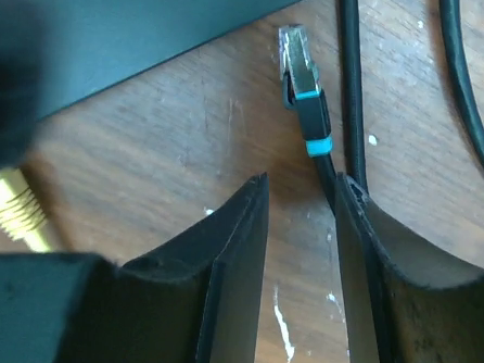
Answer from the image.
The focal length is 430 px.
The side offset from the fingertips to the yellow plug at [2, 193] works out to 100 mm to the left.
